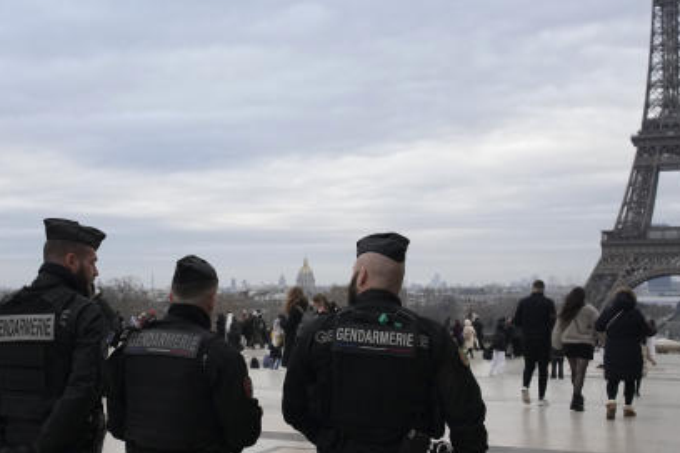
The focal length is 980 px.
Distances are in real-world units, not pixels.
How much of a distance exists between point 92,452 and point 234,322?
2301 cm

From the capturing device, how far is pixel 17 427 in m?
3.60

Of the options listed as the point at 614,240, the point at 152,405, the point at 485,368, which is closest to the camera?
the point at 152,405

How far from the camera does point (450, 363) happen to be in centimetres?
353

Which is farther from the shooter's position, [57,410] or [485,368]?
[485,368]

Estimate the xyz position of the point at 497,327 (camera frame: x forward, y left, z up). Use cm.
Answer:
(2616, -400, -266)

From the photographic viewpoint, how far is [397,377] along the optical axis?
3.47m

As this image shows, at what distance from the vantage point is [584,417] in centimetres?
1265

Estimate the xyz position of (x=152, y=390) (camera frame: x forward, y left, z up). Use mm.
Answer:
(3400, 668, -586)

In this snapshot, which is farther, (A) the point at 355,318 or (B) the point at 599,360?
(B) the point at 599,360

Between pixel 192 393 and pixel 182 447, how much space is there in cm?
19

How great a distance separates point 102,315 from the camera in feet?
12.3

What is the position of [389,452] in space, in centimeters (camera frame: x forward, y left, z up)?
(342, -16, -79)

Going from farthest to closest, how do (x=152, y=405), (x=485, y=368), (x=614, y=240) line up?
(x=614, y=240) > (x=485, y=368) > (x=152, y=405)

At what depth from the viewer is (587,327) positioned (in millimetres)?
12781

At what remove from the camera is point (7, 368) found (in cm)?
366

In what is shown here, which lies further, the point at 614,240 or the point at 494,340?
the point at 614,240

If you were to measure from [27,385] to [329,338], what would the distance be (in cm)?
118

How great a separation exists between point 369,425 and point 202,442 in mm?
588

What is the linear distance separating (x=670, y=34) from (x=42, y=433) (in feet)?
226

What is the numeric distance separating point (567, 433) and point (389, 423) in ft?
26.6

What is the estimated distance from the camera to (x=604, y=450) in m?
9.91

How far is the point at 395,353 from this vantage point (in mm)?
3476
